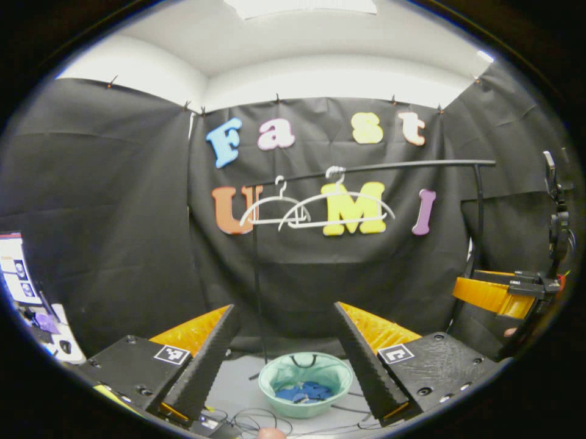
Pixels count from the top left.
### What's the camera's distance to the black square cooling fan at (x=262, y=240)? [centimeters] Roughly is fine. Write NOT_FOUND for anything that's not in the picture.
NOT_FOUND

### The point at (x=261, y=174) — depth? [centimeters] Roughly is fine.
approximately 103cm

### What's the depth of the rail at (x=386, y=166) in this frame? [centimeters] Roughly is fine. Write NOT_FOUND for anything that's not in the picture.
approximately 46cm

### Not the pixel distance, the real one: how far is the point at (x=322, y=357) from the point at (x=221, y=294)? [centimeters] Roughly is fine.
approximately 77cm

